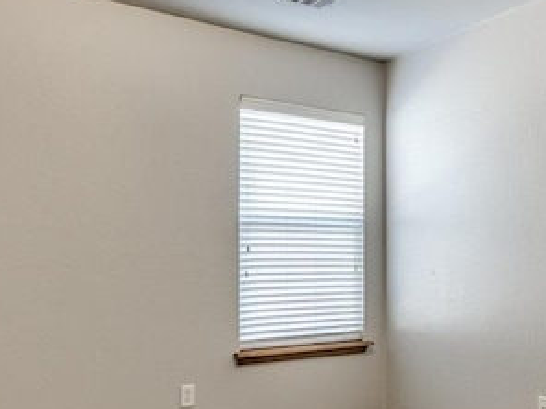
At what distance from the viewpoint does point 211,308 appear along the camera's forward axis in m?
3.48

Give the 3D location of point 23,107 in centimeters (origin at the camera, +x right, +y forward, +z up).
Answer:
(-115, 308, 44)

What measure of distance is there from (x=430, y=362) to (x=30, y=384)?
219 centimetres

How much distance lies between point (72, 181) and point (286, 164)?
4.06ft

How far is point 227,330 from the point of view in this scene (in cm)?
352

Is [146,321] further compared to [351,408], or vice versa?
[351,408]

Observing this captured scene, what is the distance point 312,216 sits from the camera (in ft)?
12.7

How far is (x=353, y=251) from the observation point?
4.02m

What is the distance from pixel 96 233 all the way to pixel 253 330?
104 cm

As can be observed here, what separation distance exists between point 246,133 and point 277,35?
615mm

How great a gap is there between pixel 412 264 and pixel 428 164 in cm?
63

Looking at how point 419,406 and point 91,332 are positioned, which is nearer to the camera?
point 91,332

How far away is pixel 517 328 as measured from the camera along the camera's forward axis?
123 inches

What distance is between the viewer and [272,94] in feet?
12.3

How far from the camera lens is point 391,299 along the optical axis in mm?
4011

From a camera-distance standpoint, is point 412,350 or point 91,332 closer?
point 91,332

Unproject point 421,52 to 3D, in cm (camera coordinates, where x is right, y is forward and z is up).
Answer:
(93, 388, 94)

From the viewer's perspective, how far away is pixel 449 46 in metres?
3.66

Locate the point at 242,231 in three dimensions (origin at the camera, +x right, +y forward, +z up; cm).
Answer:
(-17, 362, -16)

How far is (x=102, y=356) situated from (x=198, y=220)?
0.86 m

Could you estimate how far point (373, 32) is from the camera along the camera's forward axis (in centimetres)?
363
